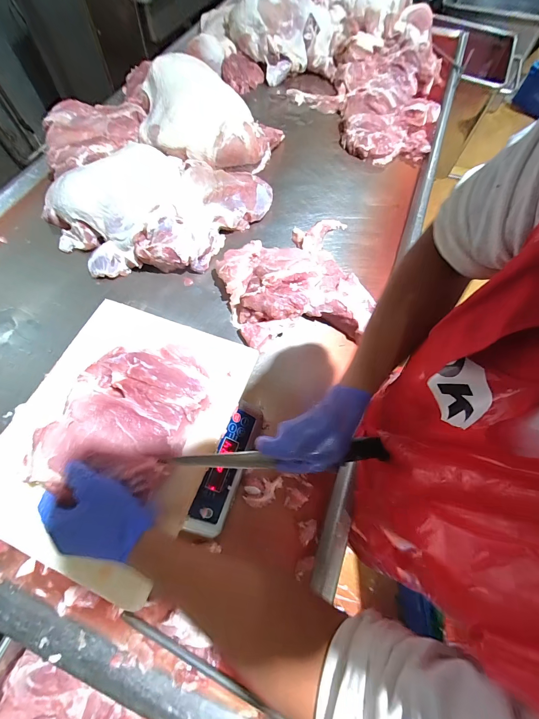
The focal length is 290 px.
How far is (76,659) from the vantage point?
1.388ft

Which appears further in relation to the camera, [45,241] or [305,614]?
[45,241]

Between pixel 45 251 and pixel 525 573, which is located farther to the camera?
pixel 45 251

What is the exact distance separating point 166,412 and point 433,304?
13.85 inches

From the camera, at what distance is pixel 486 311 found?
187mm

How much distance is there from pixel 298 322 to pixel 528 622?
587mm

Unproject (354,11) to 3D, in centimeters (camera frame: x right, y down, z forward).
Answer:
(31.5, -129.3, 109.5)

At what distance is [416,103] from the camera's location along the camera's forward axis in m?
1.011

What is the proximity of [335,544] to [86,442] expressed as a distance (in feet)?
1.342

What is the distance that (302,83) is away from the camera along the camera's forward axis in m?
1.126

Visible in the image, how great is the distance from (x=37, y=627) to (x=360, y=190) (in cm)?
119.4

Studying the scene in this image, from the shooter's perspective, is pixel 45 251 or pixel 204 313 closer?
pixel 204 313

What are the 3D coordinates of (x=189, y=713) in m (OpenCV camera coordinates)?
(-0.109, 0.483, 0.402)

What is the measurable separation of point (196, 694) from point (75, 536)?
0.332 meters

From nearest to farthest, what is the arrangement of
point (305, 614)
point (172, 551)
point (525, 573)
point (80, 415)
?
point (525, 573)
point (305, 614)
point (172, 551)
point (80, 415)

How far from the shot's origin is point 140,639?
0.444m

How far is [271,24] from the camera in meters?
1.022

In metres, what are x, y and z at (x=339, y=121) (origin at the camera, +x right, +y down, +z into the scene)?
(0.251, -0.849, 1.049)

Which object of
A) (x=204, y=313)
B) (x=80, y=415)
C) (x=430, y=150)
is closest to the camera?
(x=80, y=415)

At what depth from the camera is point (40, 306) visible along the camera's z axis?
0.698m

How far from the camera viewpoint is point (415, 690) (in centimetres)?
18.6

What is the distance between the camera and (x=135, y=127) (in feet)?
2.932

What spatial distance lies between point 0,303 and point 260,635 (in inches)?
33.62
